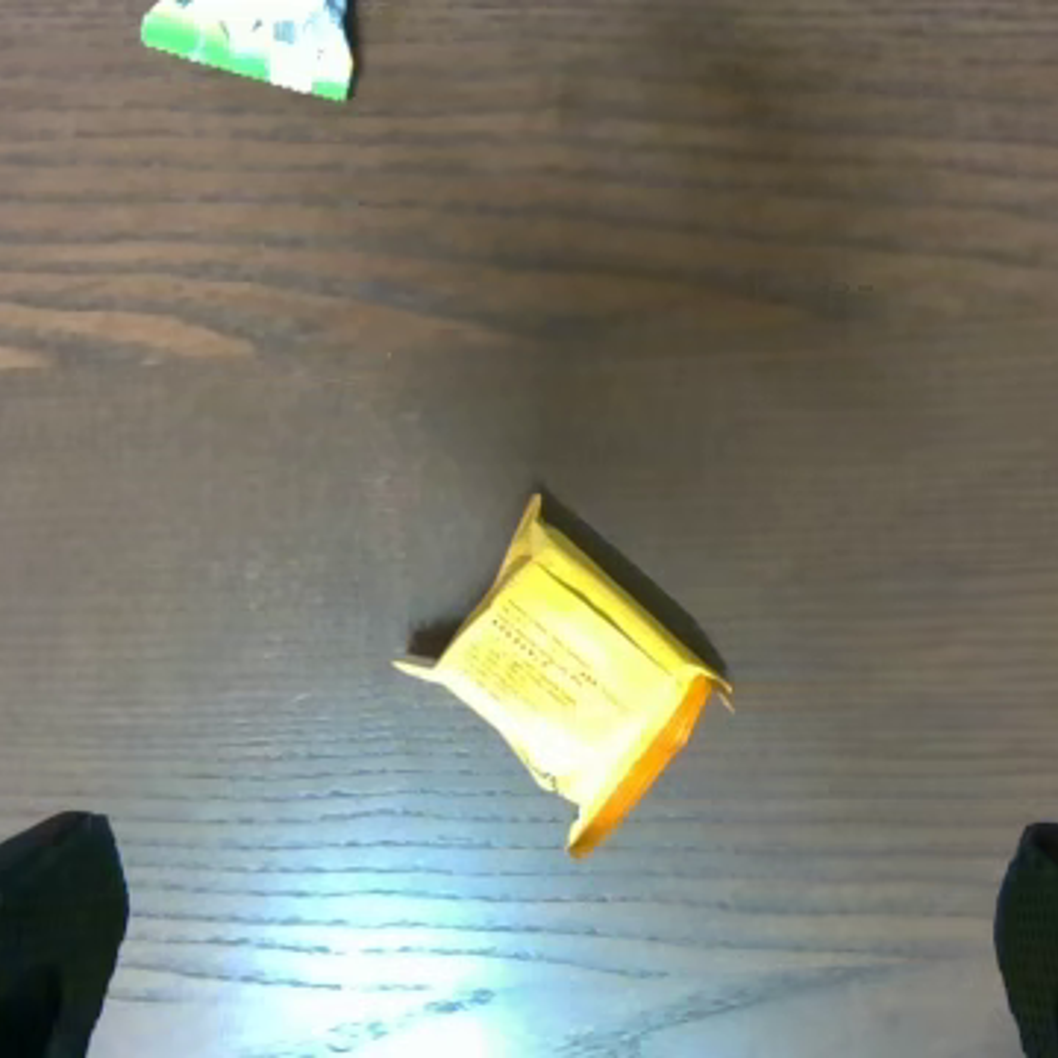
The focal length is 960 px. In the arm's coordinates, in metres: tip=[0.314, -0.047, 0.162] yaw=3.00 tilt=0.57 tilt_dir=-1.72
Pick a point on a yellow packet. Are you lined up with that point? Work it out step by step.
Yellow packet: at (568, 674)
Where the gripper would land: (543, 730)
Gap right in the picture ≈ 0.006 m
Gap up in the picture ≈ 0.014 m
Picture right, in the arm's axes = (cos(yaw), sin(yaw)) = (cos(3.00), sin(3.00)) = (-0.990, 0.141)
Picture up, in the arm's axes = (-sin(yaw), cos(yaw)) = (-0.141, -0.990)
Move = gap right * picture right + gap up * picture up = 0.006 * (-0.990, 0.141) + 0.014 * (-0.141, -0.990) = (-0.008, -0.013) m
Goal = tip + move = (0.314, -0.047) + (-0.008, -0.013) = (0.306, -0.060) m
Distance to move = sqrt((-0.008)^2 + (-0.013)^2) = 0.015 m
Lined up (within 0.02 m)? 0.015 < 0.02, so yes
